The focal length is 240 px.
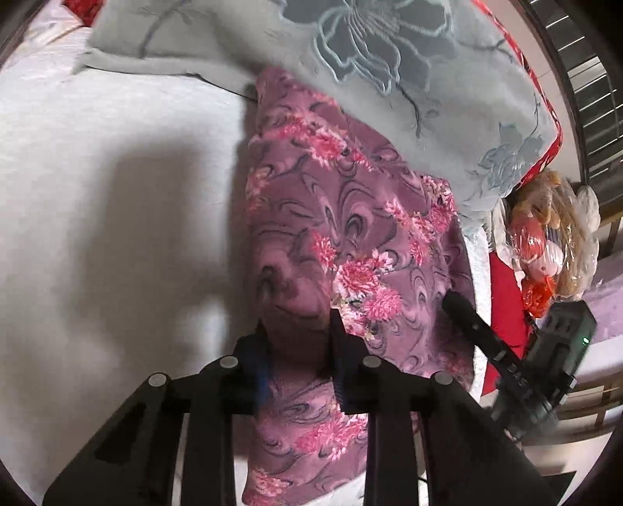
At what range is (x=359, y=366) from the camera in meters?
0.076

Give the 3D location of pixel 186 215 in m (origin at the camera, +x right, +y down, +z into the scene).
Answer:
(-0.077, -0.025, 0.145)

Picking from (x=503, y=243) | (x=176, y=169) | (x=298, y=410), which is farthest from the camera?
(x=503, y=243)

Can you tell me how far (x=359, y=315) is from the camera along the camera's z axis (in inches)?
5.44

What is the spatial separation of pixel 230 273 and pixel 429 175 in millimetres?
252

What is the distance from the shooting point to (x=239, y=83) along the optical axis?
18.0 cm

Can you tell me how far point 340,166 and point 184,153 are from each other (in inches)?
4.53

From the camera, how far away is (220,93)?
18.9cm

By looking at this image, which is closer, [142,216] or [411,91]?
[142,216]

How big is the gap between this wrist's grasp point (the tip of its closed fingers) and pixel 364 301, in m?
0.041

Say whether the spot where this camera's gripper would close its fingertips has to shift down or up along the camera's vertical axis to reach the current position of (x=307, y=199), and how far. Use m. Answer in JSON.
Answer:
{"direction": "up", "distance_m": 0.064}

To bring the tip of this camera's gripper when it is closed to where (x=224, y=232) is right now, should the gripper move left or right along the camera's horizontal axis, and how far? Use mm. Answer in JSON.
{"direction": "left", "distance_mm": 53}

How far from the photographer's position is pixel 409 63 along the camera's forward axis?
151mm

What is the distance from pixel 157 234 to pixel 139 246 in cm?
1.5

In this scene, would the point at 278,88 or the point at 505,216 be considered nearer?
the point at 278,88

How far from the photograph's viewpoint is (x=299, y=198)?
0.126m

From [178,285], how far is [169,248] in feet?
0.080

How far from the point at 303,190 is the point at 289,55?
140 millimetres

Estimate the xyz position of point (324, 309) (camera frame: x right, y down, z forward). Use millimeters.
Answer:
(10, 25, 106)

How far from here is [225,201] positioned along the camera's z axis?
0.162 m

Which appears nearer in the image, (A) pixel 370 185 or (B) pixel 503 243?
(A) pixel 370 185

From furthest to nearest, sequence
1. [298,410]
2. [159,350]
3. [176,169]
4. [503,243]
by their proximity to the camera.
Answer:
[503,243] → [176,169] → [159,350] → [298,410]

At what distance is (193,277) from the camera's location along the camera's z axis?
141mm

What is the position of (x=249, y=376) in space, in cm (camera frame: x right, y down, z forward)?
(-1.8, 4.2, 7.4)

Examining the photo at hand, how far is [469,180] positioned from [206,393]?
0.346 meters

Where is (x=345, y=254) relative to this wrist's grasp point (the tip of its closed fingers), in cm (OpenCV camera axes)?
(2.7, -3.5, 1.5)

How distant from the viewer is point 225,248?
15.7cm
